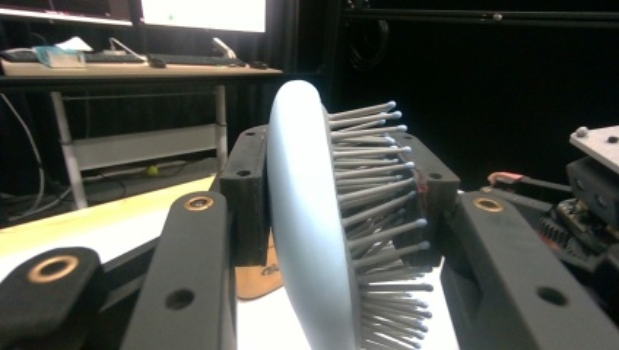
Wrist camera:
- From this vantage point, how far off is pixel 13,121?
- ~4.2 ft
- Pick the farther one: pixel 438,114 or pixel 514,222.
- pixel 438,114
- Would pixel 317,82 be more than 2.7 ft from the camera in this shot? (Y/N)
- Y
